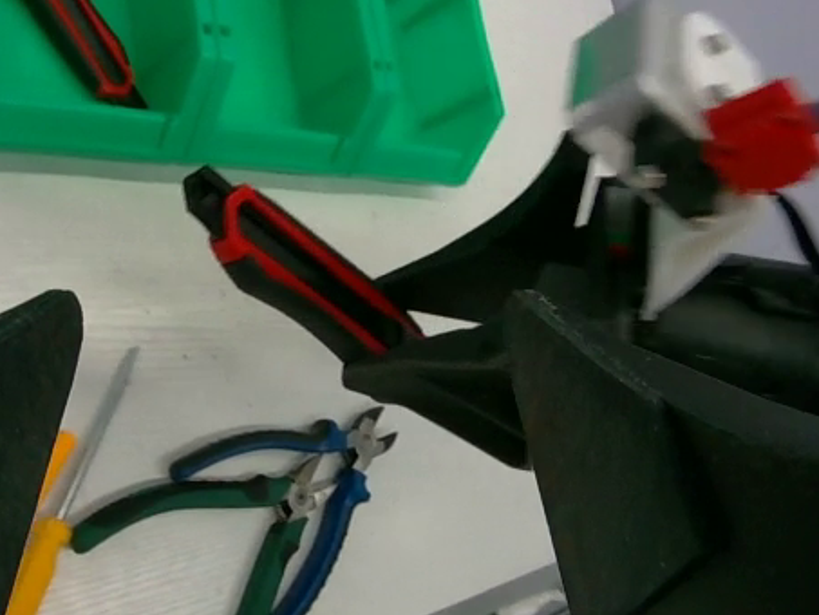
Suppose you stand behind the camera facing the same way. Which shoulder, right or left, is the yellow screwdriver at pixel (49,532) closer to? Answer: left
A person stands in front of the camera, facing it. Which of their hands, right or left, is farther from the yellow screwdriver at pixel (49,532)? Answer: left
